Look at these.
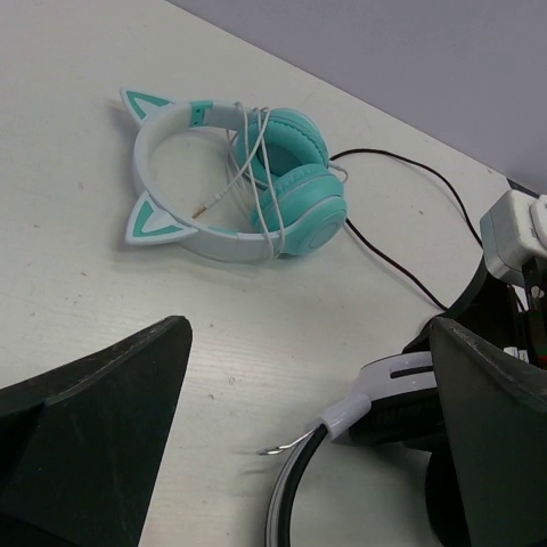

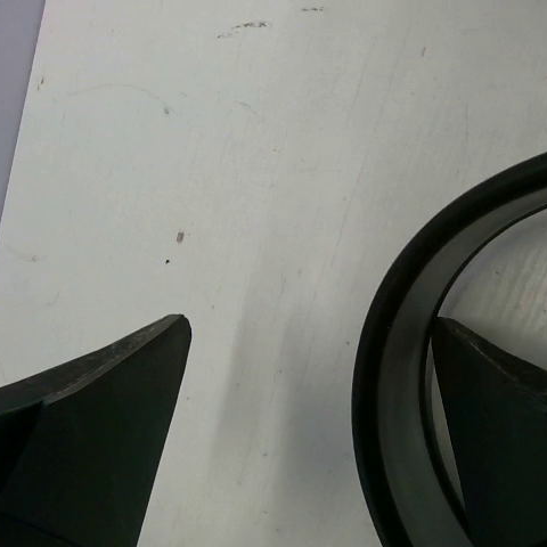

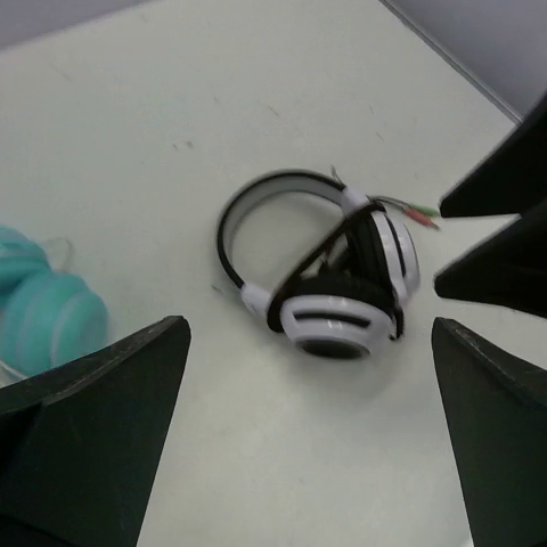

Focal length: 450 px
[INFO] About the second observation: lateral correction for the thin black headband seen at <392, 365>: right
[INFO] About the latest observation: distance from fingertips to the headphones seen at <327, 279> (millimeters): 212
